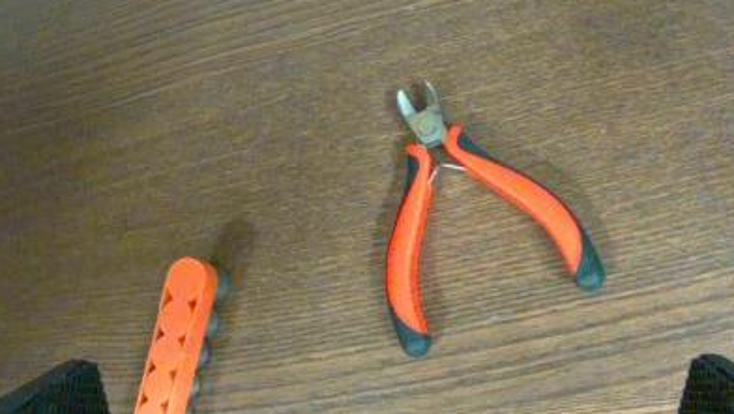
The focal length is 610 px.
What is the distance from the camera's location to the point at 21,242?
0.327m

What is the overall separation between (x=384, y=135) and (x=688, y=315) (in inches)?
5.43

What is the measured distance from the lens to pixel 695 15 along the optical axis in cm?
22.9

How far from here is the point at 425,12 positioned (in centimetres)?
27.2

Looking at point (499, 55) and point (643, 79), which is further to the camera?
point (499, 55)

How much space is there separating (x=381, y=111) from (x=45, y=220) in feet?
0.616

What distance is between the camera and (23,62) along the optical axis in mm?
359

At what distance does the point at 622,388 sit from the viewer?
21.2 cm

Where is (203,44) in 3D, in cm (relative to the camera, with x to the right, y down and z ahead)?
(-8.4, -8.4, 31.4)

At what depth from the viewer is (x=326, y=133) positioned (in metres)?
0.277

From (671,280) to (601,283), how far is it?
0.025 meters

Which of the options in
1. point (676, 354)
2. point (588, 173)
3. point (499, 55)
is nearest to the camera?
point (676, 354)

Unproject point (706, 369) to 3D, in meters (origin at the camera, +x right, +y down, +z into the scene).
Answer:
(0.051, 0.024, 0.089)

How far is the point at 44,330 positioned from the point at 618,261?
268 millimetres

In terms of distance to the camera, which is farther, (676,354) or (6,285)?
(6,285)

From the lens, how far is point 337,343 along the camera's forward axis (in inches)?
9.95

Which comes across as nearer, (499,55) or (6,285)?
(499,55)

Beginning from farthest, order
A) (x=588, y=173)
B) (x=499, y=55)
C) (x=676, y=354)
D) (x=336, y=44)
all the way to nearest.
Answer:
(x=336, y=44) → (x=499, y=55) → (x=588, y=173) → (x=676, y=354)

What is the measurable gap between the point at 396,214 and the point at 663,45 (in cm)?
12.7

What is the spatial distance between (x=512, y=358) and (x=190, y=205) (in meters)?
0.164

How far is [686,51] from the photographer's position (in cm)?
22.8

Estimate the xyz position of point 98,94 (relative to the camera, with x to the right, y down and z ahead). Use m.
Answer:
(-0.144, -0.061, 0.331)

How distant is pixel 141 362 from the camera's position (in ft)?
0.931
